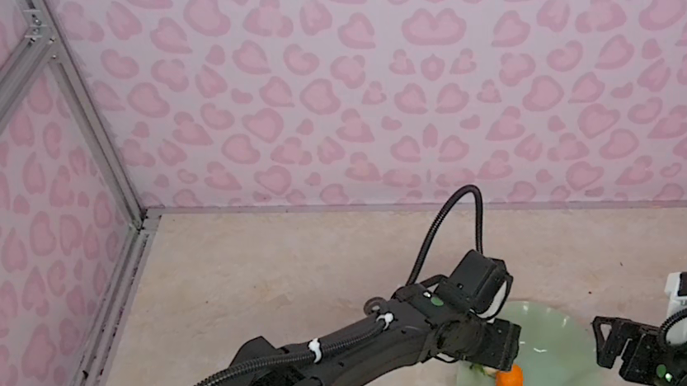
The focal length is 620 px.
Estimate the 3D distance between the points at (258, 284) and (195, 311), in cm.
11.8
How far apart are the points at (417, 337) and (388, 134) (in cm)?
58.2
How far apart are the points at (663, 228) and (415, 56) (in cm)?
59.4
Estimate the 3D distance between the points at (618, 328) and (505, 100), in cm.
51.4
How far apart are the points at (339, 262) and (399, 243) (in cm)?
12.2
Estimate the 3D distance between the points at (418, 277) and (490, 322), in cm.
14.2
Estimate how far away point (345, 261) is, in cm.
116.2
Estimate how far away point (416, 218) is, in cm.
122.6
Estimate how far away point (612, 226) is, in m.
1.218
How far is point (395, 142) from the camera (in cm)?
115.0
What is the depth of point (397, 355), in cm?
64.5
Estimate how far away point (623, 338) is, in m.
0.739
